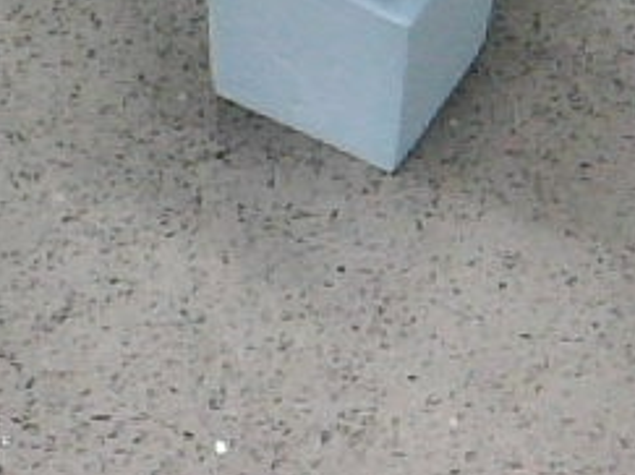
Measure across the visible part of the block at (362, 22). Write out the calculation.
Actual size ≈ 7.8 cm
Edge pixels: (210, 22), (487, 22)
Size in pixels = 487 − 210 = 277 px
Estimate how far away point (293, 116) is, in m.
0.36
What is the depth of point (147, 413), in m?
0.32
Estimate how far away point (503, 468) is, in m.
0.32
